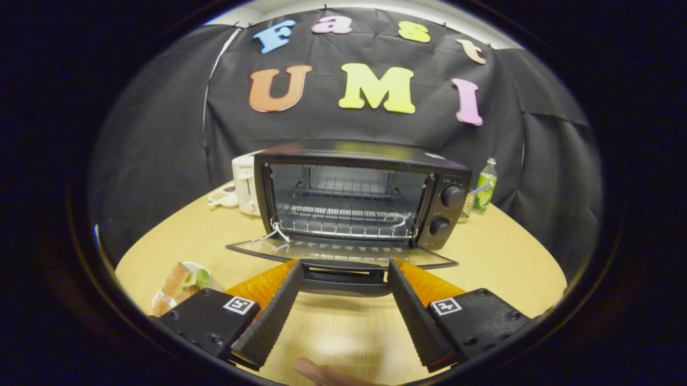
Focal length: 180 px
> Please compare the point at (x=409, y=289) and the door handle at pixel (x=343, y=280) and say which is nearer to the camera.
The point at (x=409, y=289).
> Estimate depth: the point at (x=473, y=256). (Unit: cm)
28.2 centimetres.
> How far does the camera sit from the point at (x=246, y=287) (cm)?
8.7 centimetres.
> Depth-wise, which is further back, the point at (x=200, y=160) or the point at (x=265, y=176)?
The point at (x=200, y=160).
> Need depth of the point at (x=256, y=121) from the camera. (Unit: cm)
68.8 centimetres.
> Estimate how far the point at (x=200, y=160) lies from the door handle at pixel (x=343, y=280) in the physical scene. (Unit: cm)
101.8 centimetres.
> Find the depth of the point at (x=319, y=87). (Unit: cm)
66.3 centimetres.
